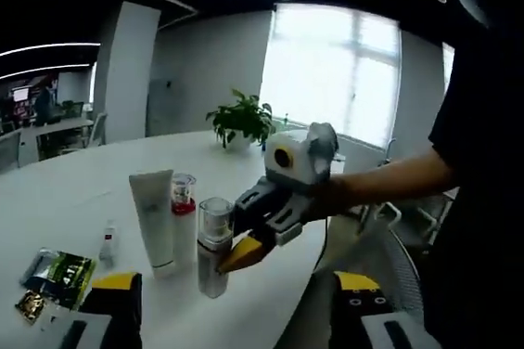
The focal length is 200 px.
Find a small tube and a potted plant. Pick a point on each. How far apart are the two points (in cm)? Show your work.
Small tube: pixel (108, 239), depth ≈ 30.6 cm
Potted plant: pixel (243, 120), depth ≈ 99.3 cm
Difference in the image plane ≈ 52.7 cm
Depth difference = 99.3 - 30.6 = 68.7 cm
Distance = sqrt(difference in the image plane^2 + depth difference^2) = sqrt(52.7^2 + 68.7^2) = 86.6 cm
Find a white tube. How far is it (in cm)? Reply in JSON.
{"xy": [152, 223], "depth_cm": 24.4}
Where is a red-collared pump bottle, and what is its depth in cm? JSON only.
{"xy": [182, 207], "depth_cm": 27.3}
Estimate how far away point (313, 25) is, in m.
1.73
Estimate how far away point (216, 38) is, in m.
2.41
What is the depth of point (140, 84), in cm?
246.0
